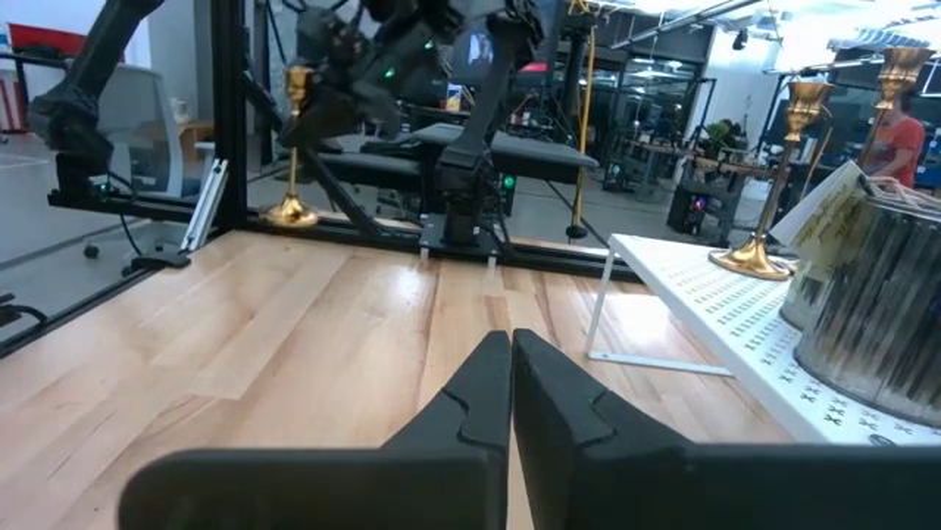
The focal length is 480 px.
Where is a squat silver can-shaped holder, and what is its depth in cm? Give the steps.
Location: (868, 351)
Edges: (868, 200), (868, 404)
Size in pixels = 404 - 200 = 204 px
Real size ≈ 9.8 cm
Depth = focal length · real size / size in pixels = 480 · 9.8 / 204 = 23.1 cm
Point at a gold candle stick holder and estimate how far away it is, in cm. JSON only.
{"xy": [746, 259], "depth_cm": 42.5}
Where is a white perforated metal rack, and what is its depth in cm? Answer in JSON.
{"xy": [724, 302], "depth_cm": 33.6}
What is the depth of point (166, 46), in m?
3.328
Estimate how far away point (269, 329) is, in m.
0.484
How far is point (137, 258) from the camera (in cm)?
57.3
